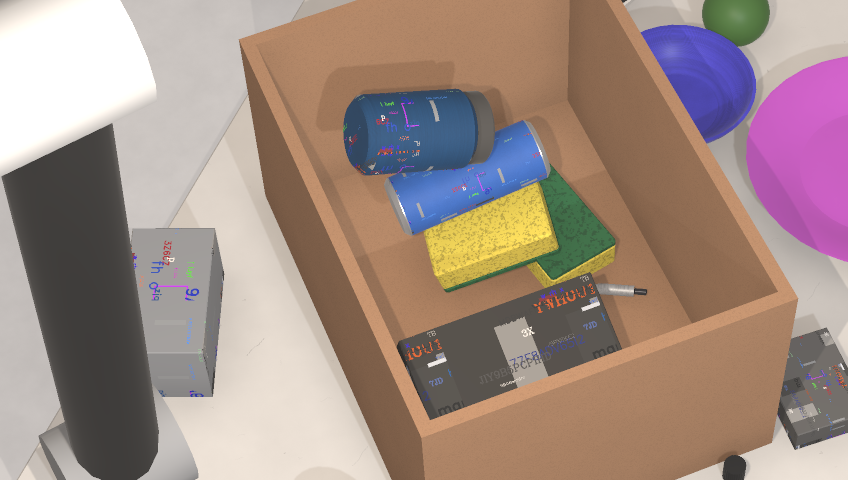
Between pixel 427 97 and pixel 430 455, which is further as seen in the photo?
pixel 427 97

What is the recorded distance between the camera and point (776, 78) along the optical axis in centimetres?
204.2

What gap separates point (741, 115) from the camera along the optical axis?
1982 millimetres

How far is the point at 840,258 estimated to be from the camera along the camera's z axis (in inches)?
74.82

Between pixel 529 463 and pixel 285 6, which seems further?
pixel 285 6

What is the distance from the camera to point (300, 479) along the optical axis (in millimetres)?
1830

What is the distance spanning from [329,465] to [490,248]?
22.8 centimetres

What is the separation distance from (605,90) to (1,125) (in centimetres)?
92.0

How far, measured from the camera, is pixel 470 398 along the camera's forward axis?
5.833 ft

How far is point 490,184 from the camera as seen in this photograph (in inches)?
73.44

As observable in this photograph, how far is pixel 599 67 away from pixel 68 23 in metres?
0.892

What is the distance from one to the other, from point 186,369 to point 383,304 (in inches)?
7.34

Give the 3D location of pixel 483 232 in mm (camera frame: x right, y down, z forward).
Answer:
(51, -6, 1896)

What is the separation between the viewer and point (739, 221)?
1.690 m

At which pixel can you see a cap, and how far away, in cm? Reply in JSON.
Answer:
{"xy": [734, 468], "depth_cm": 179.8}

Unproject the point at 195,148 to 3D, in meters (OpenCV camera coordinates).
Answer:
(-0.294, -0.118, 2.876)

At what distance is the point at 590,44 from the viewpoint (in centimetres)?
190.3

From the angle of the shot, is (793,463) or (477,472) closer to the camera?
(477,472)
